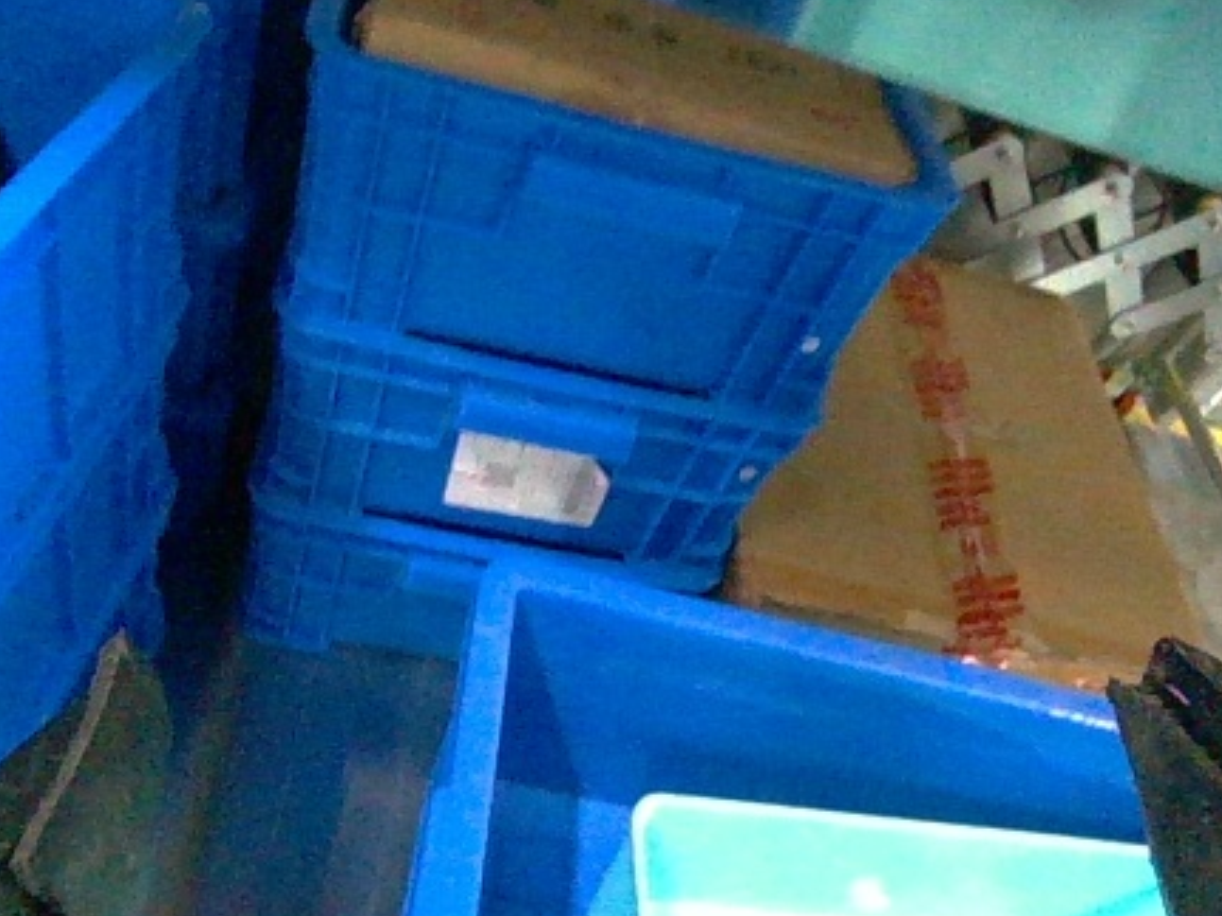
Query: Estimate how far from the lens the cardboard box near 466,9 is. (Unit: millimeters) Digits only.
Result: 552
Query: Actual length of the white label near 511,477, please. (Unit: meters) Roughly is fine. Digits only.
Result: 0.09
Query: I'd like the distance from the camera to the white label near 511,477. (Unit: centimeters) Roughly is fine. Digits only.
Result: 68
